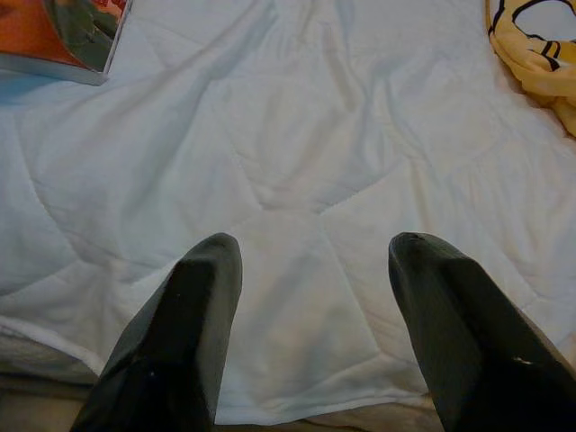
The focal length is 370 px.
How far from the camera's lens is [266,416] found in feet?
0.662

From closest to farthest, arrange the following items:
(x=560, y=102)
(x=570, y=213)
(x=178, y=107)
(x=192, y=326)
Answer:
1. (x=192, y=326)
2. (x=178, y=107)
3. (x=570, y=213)
4. (x=560, y=102)

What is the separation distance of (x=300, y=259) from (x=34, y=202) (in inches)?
5.45

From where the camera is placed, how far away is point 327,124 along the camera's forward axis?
0.783ft

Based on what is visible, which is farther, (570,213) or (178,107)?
(570,213)

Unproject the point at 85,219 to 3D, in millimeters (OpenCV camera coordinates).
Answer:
(-102, 3, 187)

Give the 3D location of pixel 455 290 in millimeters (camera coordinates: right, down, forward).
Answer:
(32, 15, 69)

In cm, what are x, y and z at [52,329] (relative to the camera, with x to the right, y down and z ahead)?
(-12.3, 6.1, 19.3)

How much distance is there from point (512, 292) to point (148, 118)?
24.4cm

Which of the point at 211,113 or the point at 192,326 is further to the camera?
the point at 211,113

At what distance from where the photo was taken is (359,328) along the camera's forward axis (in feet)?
0.681

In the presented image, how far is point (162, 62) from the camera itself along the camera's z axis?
0.225 metres

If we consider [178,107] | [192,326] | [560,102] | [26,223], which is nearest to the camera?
[192,326]

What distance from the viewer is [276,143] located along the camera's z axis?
0.733 feet

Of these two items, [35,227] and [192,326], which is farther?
[35,227]

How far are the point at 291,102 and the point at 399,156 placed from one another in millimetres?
80

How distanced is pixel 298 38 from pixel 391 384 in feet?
0.799

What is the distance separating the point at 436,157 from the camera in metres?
0.252

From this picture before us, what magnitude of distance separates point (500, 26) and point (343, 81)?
20.7 cm

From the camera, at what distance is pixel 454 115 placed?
0.276 m

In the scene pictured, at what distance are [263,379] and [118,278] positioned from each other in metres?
0.093

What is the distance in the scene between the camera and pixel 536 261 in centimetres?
23.9

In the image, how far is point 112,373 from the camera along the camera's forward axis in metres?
0.060
